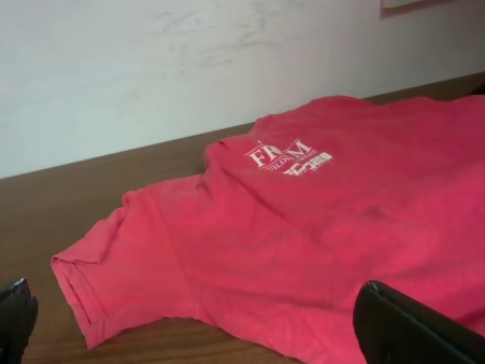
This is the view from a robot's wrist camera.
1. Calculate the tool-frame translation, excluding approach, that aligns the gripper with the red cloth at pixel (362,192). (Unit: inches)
right 7.2 and down 4.3
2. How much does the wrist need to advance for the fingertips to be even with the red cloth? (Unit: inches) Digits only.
10.4
